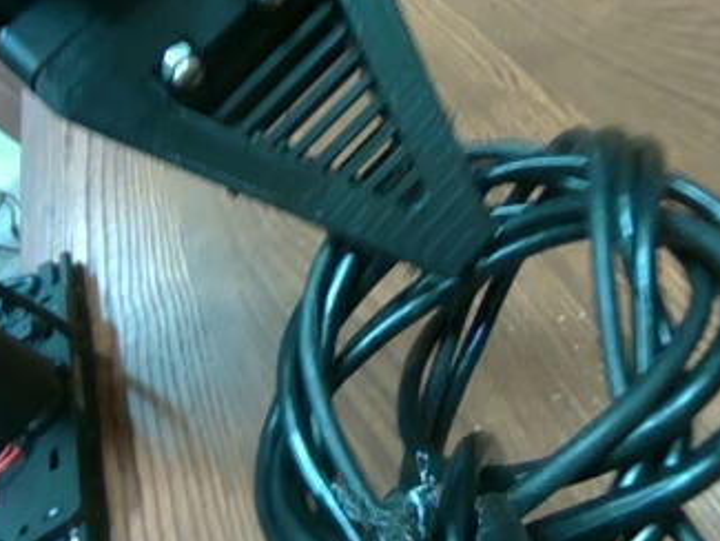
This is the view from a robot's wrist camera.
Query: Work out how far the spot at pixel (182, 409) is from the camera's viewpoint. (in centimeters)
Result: around 45.5 cm
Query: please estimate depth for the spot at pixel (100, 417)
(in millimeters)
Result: around 482 mm
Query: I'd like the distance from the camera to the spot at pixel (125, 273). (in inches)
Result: around 22.5 in
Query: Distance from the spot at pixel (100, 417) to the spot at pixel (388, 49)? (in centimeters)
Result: around 41.0 cm
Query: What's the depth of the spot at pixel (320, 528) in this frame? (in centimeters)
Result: around 12.5 cm
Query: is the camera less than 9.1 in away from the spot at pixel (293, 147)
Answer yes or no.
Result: yes
